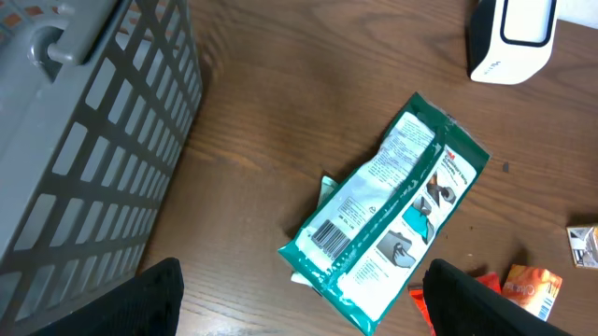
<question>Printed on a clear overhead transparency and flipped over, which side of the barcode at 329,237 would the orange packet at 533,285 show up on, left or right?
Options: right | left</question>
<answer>left</answer>
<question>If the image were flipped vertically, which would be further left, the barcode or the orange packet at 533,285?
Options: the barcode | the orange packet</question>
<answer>the barcode</answer>
